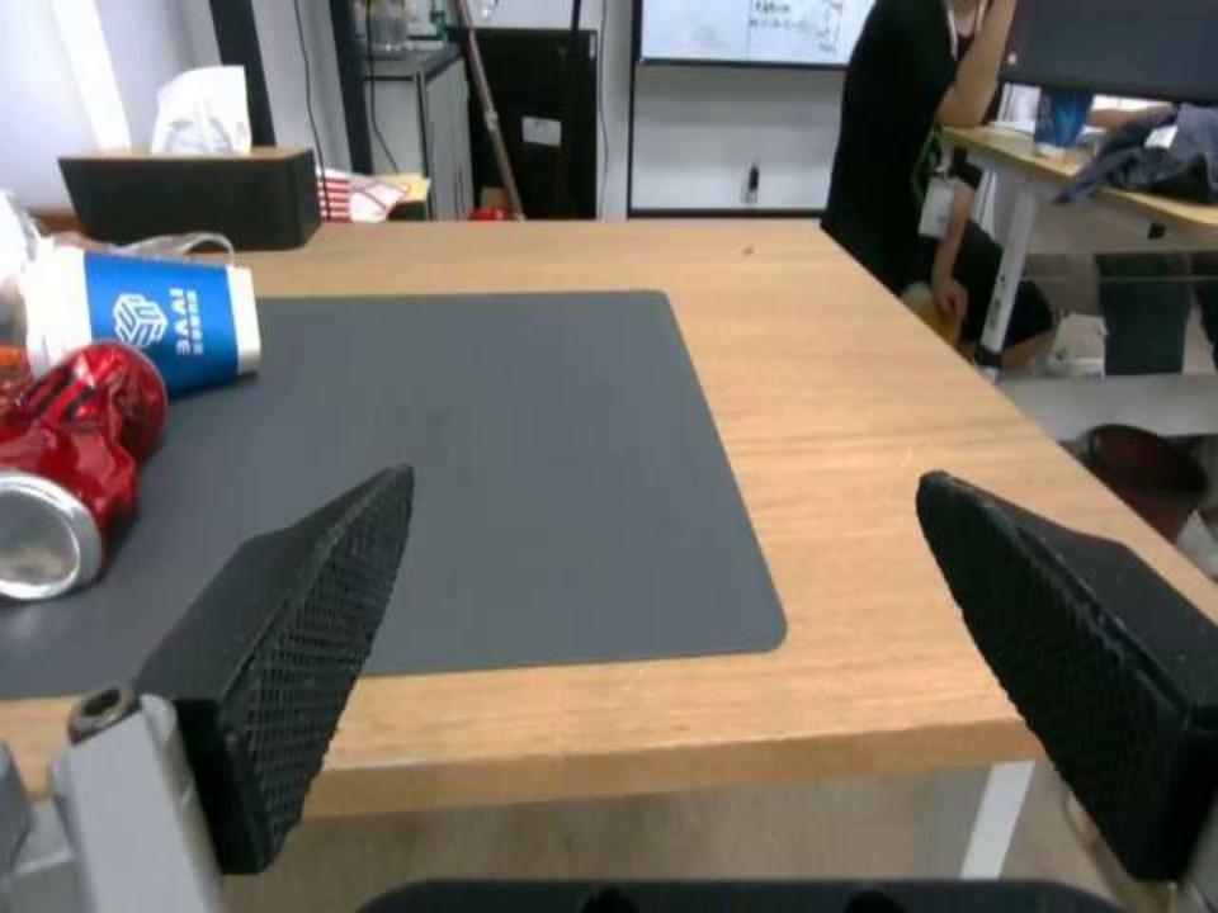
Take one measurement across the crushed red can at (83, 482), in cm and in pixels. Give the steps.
True size ≈ 12.6 cm
Edge pixels: (83, 348), (83, 583)
Size in pixels = 583 - 348 = 235 px
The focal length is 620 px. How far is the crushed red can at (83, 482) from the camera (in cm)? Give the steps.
Depth = focal length * true size / size in pixels = 620 * 12.6 / 235 = 33.2 cm
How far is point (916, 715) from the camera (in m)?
0.24
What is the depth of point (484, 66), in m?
2.55
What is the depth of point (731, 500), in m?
0.35
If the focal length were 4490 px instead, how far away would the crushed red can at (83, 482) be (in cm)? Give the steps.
Depth = focal length * true size / size in pixels = 4490 * 12.6 / 235 = 240.7 cm
